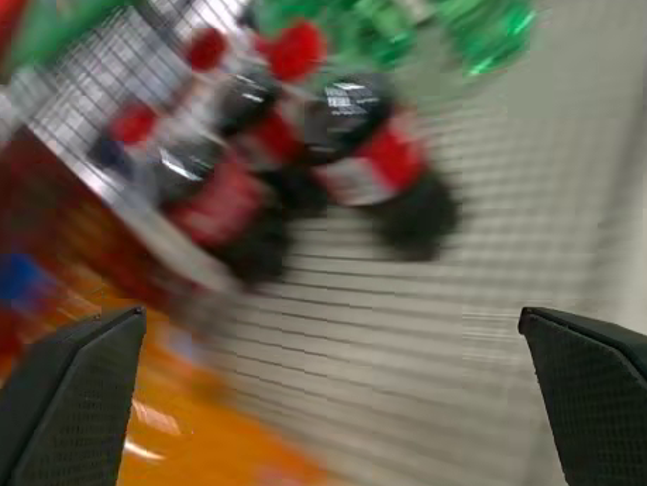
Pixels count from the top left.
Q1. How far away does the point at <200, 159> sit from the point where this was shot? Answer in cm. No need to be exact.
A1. 35

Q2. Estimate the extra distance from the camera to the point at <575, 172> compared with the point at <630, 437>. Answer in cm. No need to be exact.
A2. 24

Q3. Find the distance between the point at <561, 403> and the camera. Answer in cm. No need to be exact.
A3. 9

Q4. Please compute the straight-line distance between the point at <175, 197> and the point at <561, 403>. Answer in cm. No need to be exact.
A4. 30

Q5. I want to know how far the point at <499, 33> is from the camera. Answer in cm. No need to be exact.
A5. 40

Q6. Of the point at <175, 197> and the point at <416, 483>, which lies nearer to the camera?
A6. point at <416, 483>

